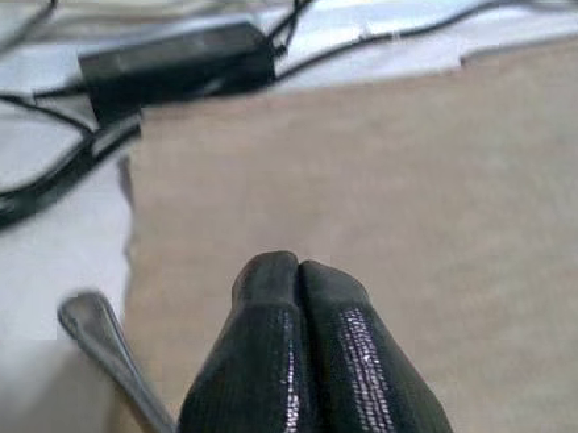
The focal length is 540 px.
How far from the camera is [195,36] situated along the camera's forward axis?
0.393m

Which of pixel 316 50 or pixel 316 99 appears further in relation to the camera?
pixel 316 50

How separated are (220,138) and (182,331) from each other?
146 mm

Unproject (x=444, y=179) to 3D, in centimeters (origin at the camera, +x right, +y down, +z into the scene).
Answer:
(8.1, -1.9, 28.6)

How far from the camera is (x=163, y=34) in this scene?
39.8 centimetres

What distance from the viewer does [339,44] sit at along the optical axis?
43.1cm

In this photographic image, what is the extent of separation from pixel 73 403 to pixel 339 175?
175 millimetres

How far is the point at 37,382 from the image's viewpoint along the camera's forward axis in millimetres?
199

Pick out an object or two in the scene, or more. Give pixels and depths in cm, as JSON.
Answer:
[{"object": "spoon", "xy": [108, 345], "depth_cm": 20.7}]

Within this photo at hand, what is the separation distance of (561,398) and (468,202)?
110mm

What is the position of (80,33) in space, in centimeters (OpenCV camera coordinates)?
(-15.4, -13.6, 38.9)

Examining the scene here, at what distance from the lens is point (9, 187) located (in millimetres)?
299

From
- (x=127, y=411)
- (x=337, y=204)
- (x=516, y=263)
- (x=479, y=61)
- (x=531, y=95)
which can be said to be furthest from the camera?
(x=479, y=61)

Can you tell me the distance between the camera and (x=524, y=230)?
25.1 cm

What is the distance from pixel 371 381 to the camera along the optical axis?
6.3cm

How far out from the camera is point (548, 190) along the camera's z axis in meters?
0.274

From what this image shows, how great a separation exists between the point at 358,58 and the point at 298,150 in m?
0.144

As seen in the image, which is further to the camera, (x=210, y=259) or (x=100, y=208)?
(x=100, y=208)
